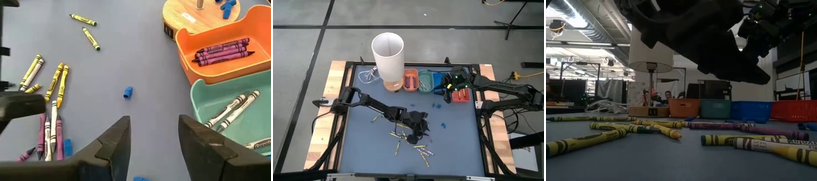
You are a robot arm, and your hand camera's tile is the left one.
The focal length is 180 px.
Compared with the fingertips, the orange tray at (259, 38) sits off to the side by 7.6 in to the right.
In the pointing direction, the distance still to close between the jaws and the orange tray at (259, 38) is 8.5 in.
